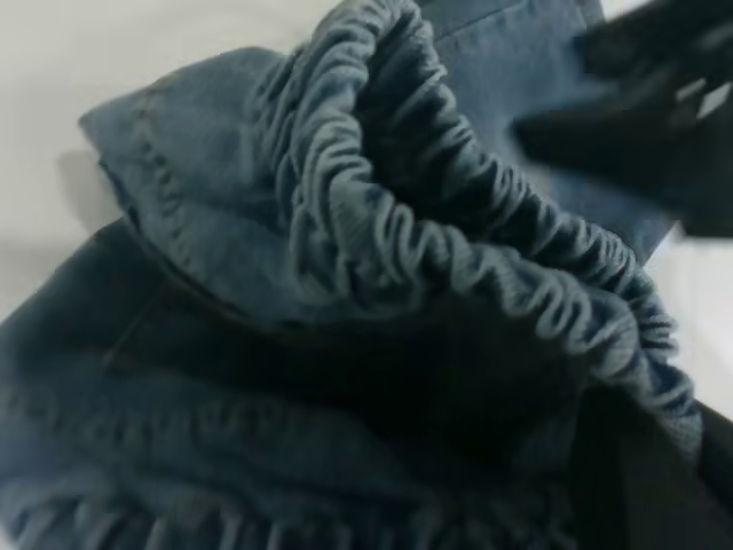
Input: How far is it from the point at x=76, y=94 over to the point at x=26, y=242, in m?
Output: It's about 0.069 metres.
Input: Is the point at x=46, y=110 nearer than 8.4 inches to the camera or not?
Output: no
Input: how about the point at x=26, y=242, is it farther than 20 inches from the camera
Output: no
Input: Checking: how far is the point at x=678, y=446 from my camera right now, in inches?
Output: Somewhere near 4.1 inches.
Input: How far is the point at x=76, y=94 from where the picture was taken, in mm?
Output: Its depth is about 312 millimetres.
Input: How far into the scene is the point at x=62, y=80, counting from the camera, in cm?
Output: The point at x=62, y=80 sits about 31.0 centimetres away.
